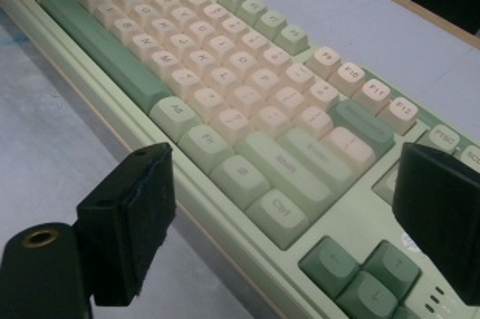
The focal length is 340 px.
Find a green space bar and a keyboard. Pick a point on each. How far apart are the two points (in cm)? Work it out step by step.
Green space bar: pixel (133, 78), depth: about 17.3 cm
Keyboard: pixel (202, 76), depth: about 19.0 cm
Gap across the image: about 3.3 cm
Depth gap = 19.0 - 17.3 = 1.7 cm
Distance = sqrt(gap across the image^2 + depth gap^2) = sqrt(3.3^2 + 1.7^2) = 3.7 cm
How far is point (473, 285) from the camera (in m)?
0.072
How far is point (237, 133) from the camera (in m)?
0.162
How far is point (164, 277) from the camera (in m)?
0.140
